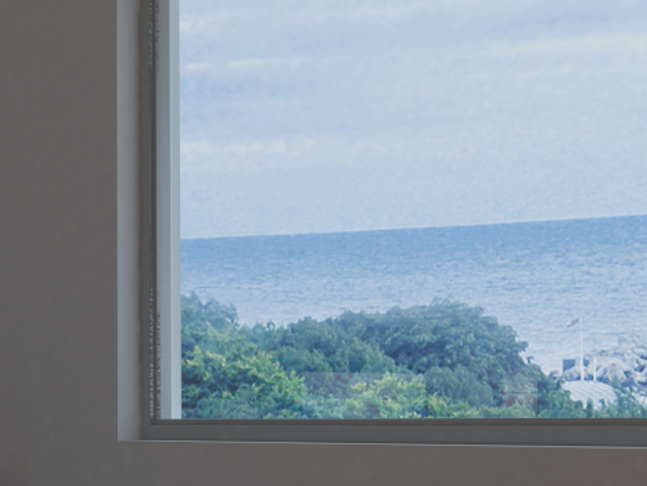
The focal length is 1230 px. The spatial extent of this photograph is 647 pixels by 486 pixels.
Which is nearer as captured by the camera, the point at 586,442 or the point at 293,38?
the point at 586,442

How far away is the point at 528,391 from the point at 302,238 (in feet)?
2.99

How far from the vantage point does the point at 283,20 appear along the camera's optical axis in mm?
3911

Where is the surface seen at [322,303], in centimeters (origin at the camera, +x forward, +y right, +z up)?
(370, 0, -18)

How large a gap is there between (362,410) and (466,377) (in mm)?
372

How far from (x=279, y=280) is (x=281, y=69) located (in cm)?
66

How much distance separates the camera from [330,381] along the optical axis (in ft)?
12.0

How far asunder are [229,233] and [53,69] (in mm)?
993

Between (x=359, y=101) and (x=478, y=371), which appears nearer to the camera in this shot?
(x=478, y=371)

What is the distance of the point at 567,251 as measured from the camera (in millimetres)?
3194

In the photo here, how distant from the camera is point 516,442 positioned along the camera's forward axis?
126 inches

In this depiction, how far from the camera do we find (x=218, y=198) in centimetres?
402

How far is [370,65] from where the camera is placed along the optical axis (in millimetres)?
3670

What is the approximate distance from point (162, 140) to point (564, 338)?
1.68 metres

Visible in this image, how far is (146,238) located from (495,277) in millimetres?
1375

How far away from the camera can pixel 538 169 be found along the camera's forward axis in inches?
129

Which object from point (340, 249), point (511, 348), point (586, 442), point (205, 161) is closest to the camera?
point (586, 442)

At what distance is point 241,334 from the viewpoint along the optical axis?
3900 millimetres

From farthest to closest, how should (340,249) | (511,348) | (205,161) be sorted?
(205,161) → (340,249) → (511,348)

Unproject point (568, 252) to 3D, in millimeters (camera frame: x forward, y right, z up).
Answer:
(3192, 633, -27)

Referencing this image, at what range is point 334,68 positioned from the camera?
12.3 feet

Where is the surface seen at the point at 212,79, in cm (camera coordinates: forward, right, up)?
(409, -37, 54)

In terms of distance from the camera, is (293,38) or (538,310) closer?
(538,310)
